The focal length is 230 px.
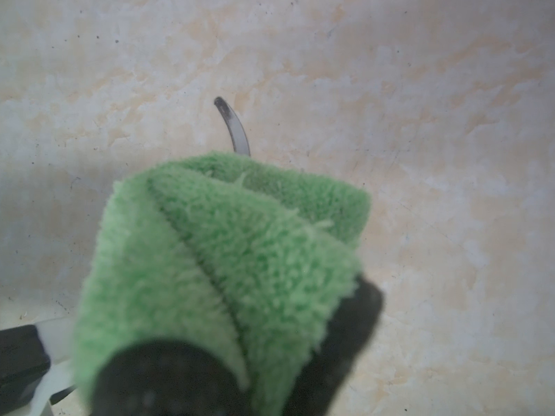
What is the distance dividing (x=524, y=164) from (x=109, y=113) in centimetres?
40.1

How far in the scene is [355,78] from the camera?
23.1cm

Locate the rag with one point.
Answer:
(235,234)

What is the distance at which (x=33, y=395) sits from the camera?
0.107 m

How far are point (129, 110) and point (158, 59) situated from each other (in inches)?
2.28

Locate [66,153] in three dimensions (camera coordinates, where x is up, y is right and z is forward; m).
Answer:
(0.058, -0.239, 0.247)

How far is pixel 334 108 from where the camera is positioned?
0.762 feet

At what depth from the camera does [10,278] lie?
25.2 cm

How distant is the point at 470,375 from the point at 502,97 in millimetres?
234

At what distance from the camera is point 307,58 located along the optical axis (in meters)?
0.234

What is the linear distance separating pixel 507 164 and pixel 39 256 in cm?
49.1

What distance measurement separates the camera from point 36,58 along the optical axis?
24.8cm

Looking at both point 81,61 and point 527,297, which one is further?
point 81,61

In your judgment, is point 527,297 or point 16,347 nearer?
point 16,347

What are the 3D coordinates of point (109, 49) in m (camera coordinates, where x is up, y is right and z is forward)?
(0.158, -0.181, 0.244)

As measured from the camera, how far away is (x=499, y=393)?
8.85 inches

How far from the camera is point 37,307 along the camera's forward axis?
251 mm

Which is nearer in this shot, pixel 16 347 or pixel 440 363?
pixel 16 347
